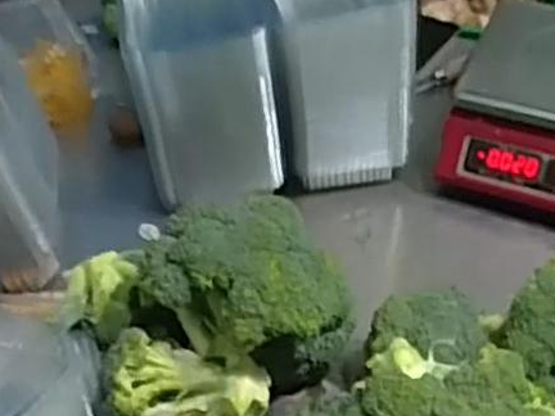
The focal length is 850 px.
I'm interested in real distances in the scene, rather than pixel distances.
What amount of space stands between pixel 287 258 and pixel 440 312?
0.464ft

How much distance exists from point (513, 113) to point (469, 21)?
378 millimetres

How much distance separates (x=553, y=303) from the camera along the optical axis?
2.109 feet

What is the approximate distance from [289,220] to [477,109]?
1.016 feet

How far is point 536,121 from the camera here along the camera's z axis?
2.671 ft

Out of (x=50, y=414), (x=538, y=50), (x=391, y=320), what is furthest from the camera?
(x=538, y=50)

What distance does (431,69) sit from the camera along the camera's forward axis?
40.25 inches

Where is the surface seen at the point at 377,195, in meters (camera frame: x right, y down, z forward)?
(0.102, -0.012, 0.874)

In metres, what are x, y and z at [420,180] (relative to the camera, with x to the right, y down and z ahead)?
(0.152, -0.029, 0.902)

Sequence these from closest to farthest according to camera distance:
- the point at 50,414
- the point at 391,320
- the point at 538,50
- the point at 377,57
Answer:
the point at 50,414 < the point at 391,320 < the point at 377,57 < the point at 538,50

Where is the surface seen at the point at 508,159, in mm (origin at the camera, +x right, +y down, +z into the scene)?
(224, -46, 826)

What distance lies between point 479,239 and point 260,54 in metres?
0.284

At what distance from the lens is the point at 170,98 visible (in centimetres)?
93.6

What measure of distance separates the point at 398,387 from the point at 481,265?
0.409 m

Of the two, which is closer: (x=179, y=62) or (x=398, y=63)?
(x=398, y=63)

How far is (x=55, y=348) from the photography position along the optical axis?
0.553 m

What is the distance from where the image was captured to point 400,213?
860 millimetres

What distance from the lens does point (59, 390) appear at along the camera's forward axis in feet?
1.817

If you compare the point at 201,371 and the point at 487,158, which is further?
the point at 487,158

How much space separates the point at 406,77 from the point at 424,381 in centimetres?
41.0

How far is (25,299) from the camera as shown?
0.735 metres

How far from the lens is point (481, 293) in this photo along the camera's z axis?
0.839 m

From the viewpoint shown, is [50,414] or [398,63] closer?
[50,414]
